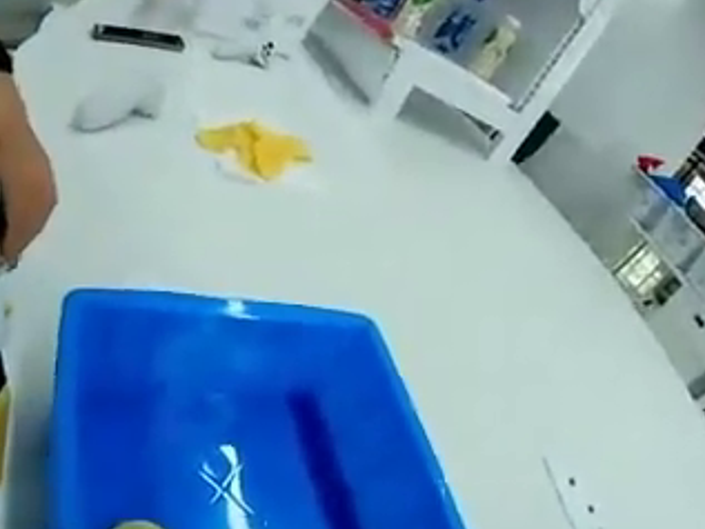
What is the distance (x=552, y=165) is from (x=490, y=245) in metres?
1.705

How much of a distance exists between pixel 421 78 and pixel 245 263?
695 mm

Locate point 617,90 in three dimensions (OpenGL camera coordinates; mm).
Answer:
(1508, 1060, -2266)

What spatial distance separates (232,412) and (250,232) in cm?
19.1

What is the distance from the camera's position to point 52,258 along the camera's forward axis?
0.928ft

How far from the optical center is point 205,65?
723 mm

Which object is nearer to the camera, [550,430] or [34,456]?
[34,456]

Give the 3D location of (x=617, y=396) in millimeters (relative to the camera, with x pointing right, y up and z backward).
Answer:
(359, -163, -540)

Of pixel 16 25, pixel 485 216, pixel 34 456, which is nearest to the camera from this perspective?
pixel 34 456

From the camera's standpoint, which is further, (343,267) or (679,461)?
(679,461)

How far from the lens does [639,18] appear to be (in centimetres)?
207.0

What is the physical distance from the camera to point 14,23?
985 millimetres

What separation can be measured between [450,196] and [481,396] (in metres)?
0.420

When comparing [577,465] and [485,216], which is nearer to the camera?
[577,465]

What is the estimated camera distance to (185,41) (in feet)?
2.637

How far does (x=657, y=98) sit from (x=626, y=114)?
0.289 m

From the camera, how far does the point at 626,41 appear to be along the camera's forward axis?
7.001 feet

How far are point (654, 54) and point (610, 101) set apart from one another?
44.3 cm

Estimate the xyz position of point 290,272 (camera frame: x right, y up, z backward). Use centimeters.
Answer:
(-5.2, -0.6, -39.5)

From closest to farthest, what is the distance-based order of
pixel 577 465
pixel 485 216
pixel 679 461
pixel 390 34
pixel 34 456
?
pixel 34 456 → pixel 577 465 → pixel 679 461 → pixel 485 216 → pixel 390 34

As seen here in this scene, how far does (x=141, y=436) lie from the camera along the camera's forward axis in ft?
0.727

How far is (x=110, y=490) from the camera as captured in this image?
190mm

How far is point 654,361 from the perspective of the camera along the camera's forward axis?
2.410ft
